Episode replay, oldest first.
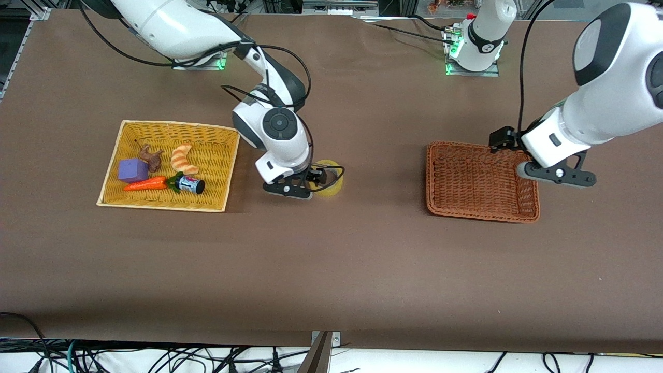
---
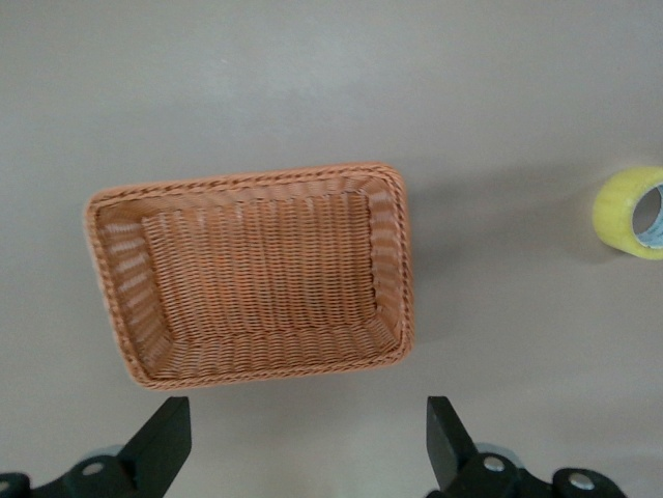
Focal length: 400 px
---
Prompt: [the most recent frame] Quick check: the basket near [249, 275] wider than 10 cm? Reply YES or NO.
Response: YES

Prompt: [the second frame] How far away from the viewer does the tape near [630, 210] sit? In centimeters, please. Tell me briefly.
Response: Somewhere near 46.5 cm.

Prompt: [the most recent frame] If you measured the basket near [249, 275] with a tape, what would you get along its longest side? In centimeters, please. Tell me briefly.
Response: About 34.1 cm, I think.

